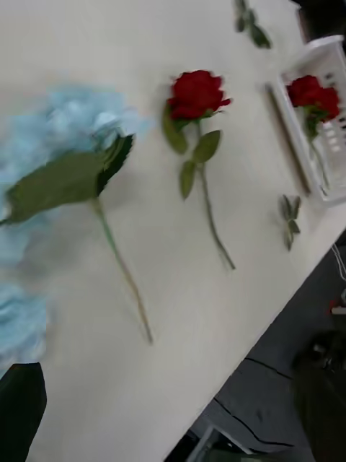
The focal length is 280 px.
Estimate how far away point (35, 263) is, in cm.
27.5
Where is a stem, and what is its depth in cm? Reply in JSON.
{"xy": [97, 207], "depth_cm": 32.2}
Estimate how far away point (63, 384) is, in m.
0.28
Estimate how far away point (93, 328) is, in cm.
30.4
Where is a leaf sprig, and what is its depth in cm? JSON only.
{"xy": [290, 211], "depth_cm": 64.3}
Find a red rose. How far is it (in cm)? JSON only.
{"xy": [190, 95], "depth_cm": 39.9}
